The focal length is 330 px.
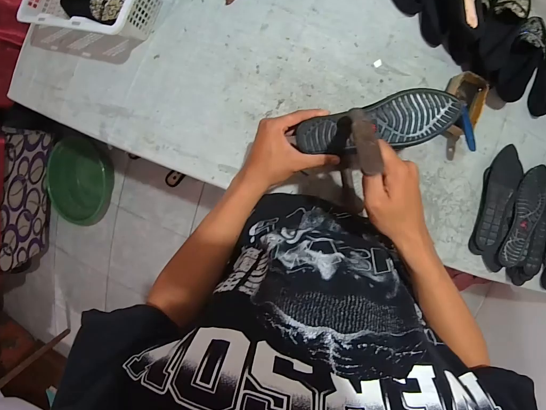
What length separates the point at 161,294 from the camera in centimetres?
39.6

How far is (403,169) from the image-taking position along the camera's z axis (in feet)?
1.152

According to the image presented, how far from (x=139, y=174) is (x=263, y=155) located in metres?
1.216

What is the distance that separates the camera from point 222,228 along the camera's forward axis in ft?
1.446

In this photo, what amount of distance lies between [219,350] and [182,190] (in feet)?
4.289

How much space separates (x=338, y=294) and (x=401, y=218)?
0.119m

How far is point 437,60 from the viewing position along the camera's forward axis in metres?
0.579

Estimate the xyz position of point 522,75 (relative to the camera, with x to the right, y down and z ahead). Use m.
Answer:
(0.530, -0.280, 0.517)

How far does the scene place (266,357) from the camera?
0.214m

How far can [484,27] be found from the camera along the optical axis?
47.5 cm

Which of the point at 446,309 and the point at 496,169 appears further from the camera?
the point at 496,169

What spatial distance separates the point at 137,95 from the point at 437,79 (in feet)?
2.129

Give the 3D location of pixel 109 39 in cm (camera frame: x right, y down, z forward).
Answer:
(-41.1, -37.1, 63.9)

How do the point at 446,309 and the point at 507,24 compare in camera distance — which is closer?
the point at 446,309

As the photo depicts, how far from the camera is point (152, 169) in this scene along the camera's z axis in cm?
147.8

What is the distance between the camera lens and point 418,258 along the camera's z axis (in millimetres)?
363

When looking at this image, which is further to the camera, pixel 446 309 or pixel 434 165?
pixel 434 165

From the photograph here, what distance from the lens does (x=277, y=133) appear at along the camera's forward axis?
1.478 feet

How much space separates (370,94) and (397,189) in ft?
1.104

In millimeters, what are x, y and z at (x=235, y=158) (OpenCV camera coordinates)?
(-75, -91, 642)

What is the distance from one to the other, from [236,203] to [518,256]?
61.1 centimetres
